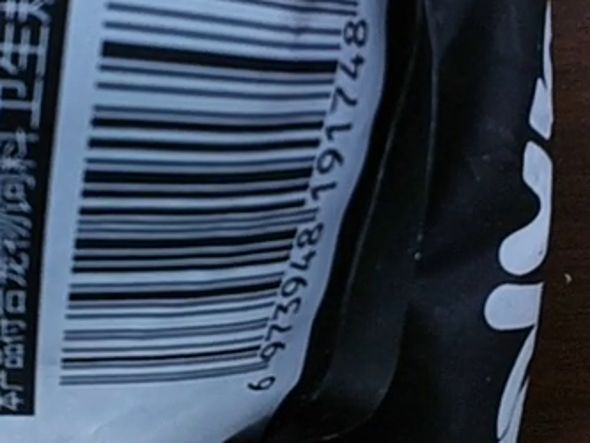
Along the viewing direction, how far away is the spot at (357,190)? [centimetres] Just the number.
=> 8.4
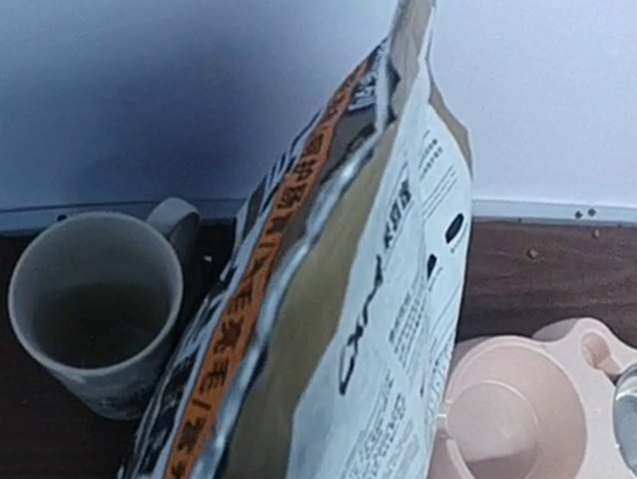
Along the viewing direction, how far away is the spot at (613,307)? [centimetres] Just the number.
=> 50.9
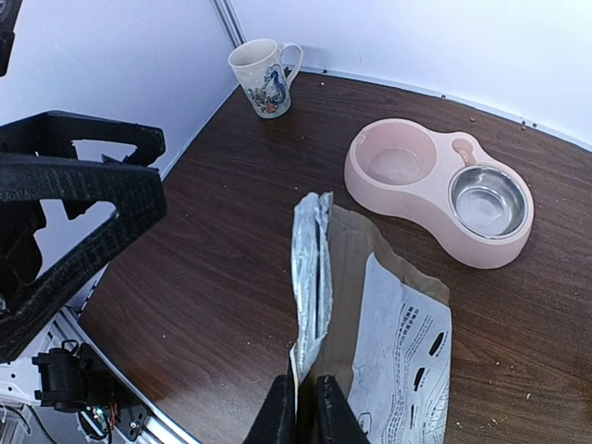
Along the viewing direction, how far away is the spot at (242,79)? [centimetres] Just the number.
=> 51.2
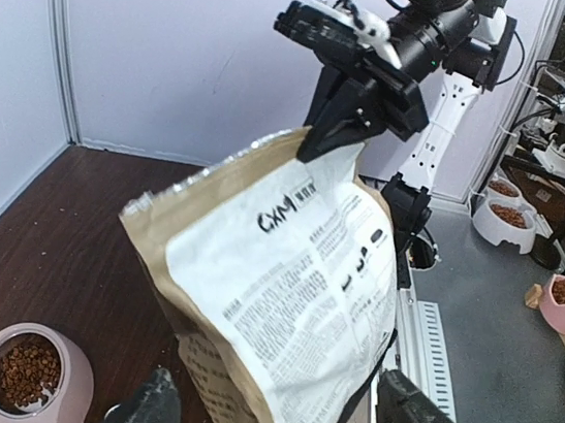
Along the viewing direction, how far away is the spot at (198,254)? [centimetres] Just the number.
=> 20.7
